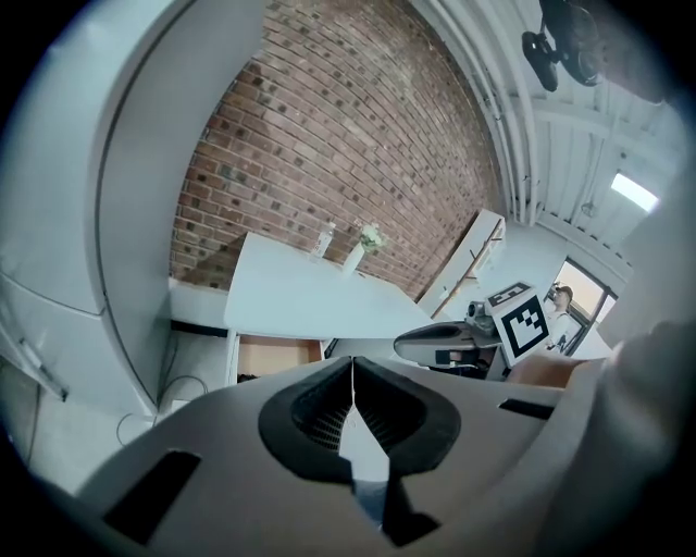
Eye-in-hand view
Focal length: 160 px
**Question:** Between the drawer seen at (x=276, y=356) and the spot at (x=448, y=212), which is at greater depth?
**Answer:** The spot at (x=448, y=212), it's more distant.

